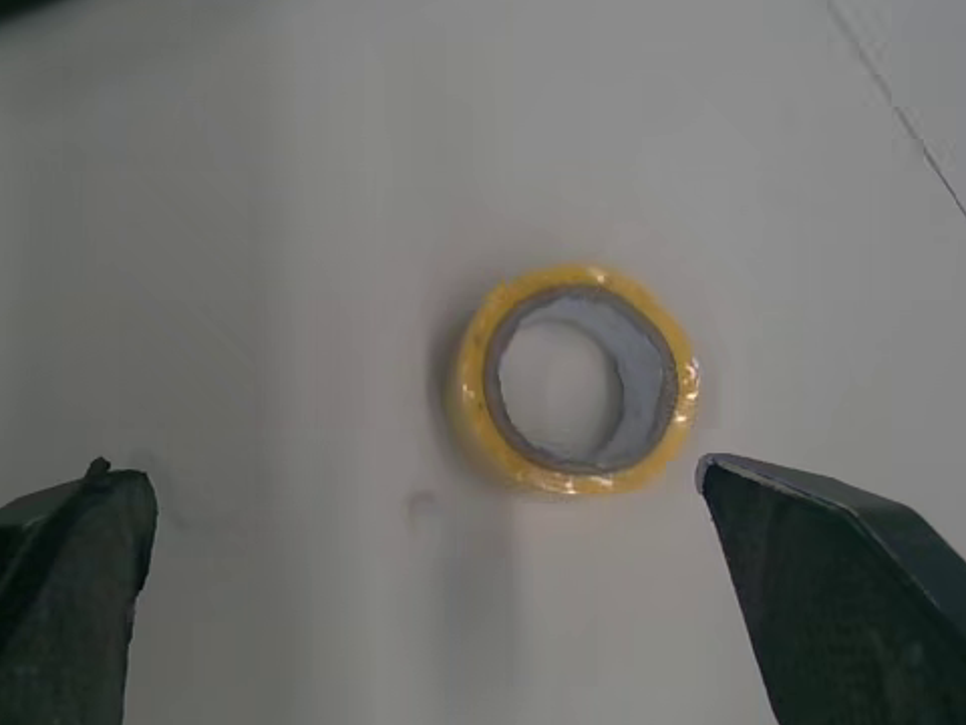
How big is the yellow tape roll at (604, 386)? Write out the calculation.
Physical span ≈ 4.6 cm
Edges: (457, 357), (694, 404)
Apparent span = √((694 − 457)² + (404 − 357)²) = 242 px
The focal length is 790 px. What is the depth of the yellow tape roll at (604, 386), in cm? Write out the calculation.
Depth = focal length × physical span ÷ apparent span = 790 × 4.6 ÷ 242 = 15.0 cm
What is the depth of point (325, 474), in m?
0.147
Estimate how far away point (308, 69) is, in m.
0.159
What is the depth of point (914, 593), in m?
0.062
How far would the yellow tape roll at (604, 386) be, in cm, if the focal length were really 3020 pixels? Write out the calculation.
Depth = focal length × physical span ÷ apparent span = 3020 × 4.6 ÷ 242 = 57.4 cm
